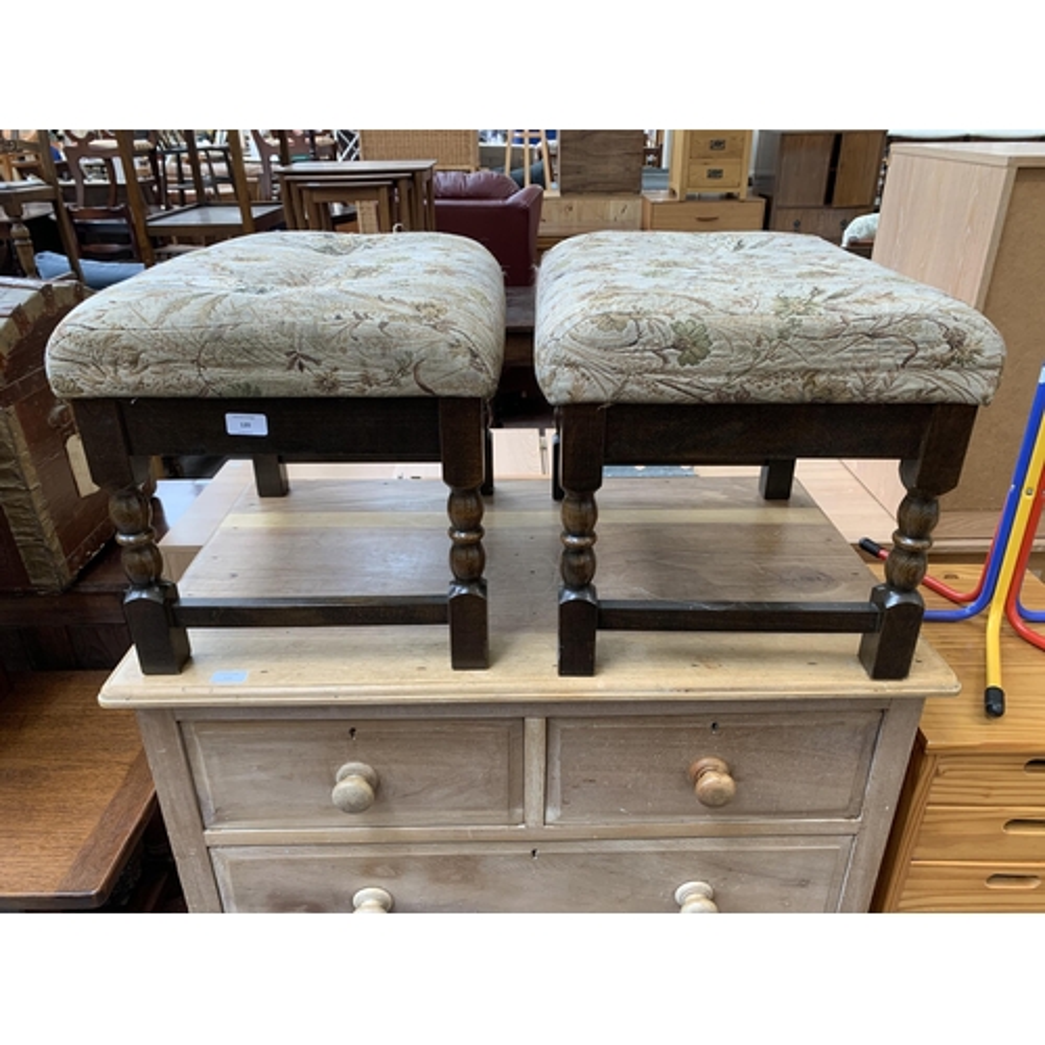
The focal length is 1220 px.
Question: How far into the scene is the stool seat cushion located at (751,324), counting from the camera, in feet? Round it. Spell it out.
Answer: four feet

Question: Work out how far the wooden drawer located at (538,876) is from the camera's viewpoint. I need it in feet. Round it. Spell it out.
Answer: five feet

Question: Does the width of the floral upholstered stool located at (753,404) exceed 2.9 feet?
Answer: no

